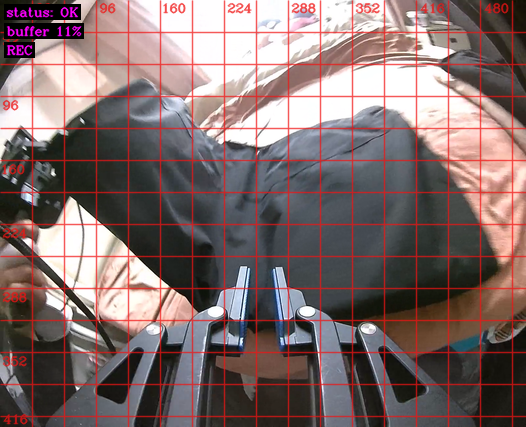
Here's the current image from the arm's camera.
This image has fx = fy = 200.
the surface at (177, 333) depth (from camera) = 7 cm
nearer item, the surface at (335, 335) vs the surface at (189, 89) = the surface at (335, 335)
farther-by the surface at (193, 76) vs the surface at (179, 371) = 131 cm
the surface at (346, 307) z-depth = 13 cm
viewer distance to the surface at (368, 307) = 13 cm
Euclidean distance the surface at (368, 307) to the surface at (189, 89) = 194 cm
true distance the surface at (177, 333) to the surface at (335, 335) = 6 cm
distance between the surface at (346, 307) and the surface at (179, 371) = 12 cm
